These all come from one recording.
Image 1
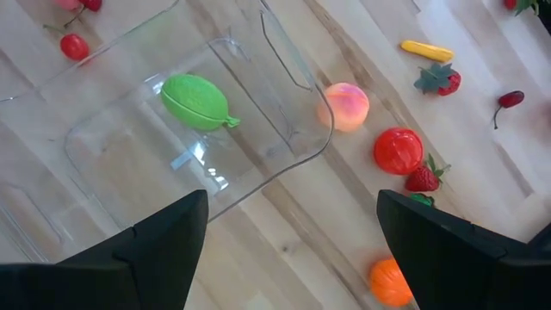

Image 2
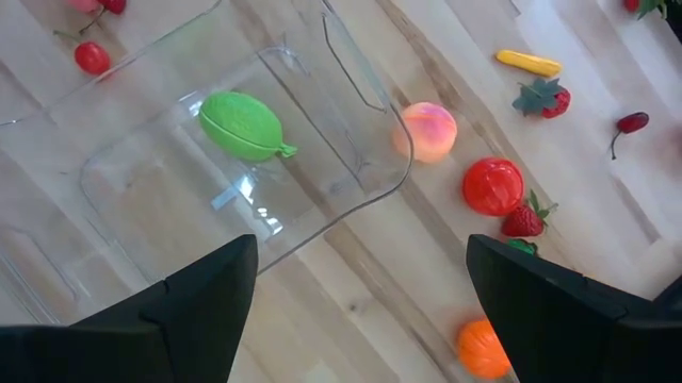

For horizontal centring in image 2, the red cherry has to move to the right.
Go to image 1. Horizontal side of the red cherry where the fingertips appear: right
